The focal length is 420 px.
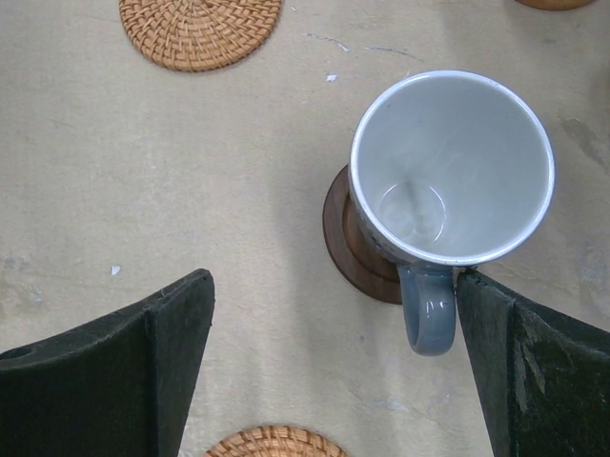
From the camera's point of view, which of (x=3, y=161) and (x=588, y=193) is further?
(x=3, y=161)

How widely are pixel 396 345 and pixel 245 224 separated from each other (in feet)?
0.344

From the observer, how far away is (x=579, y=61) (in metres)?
0.239

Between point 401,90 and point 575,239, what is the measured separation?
5.84 inches

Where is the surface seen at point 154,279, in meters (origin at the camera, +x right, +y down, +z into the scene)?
(-0.081, 0.028, 0.231)

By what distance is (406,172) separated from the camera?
206mm

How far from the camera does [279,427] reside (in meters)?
0.207

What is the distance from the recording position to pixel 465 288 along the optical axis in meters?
0.137

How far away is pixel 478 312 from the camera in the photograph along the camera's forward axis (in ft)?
0.406

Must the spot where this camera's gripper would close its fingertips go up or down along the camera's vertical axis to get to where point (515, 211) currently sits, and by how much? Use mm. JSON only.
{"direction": "up", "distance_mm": 24}

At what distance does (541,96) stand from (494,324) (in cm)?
18.7

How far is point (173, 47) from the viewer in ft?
0.837

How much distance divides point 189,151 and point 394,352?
16.0 cm

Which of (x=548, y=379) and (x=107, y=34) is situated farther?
(x=107, y=34)

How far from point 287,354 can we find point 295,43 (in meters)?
0.183

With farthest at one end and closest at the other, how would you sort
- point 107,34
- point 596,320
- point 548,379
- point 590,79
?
point 107,34
point 590,79
point 596,320
point 548,379

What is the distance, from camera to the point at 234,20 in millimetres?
256

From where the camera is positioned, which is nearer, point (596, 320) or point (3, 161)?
point (596, 320)

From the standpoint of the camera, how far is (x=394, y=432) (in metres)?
0.204

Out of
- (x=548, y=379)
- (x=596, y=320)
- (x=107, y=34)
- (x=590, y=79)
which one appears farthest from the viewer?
(x=107, y=34)

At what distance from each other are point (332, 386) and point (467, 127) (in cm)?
14.1

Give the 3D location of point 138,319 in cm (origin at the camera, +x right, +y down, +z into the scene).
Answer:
(-3.9, 2.1, 9.9)

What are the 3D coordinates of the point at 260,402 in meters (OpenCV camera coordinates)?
(-0.022, 0.089, 0.212)

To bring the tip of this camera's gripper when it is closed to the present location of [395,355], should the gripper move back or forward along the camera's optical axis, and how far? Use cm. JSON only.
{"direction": "forward", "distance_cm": 6.3}

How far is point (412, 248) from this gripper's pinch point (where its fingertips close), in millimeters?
33

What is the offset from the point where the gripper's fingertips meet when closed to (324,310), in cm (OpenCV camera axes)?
(0.0, 2.6, 7.0)

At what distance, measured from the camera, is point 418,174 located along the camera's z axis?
209mm
